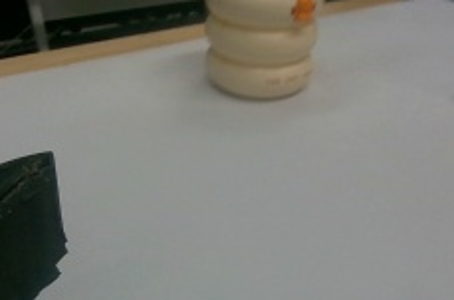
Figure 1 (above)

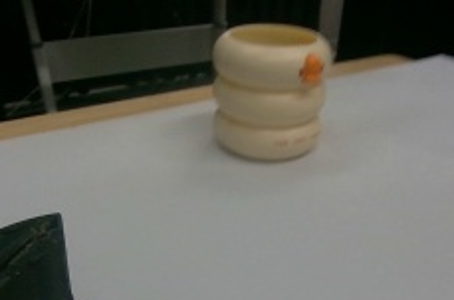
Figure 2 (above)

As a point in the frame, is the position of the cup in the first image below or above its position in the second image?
above

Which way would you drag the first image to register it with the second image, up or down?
down

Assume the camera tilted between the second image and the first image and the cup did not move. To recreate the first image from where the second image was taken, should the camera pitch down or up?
down

